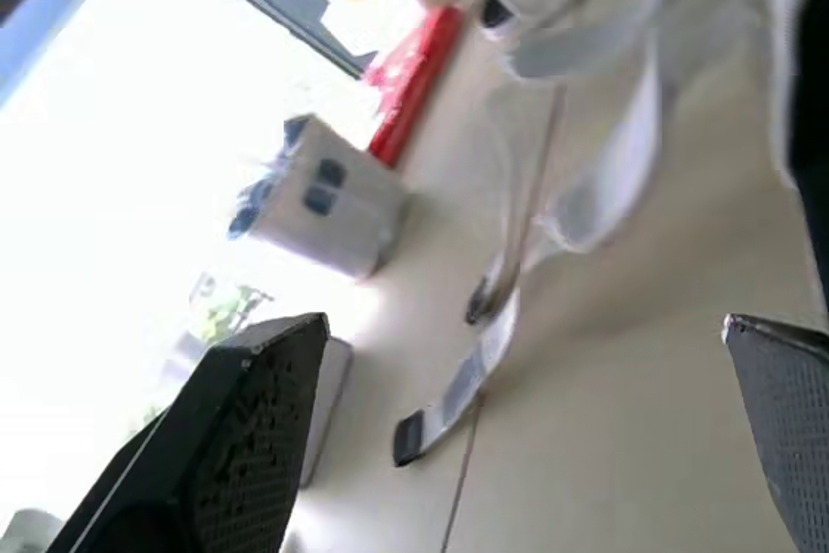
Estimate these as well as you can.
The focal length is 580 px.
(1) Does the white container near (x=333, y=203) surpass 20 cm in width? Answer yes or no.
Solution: no
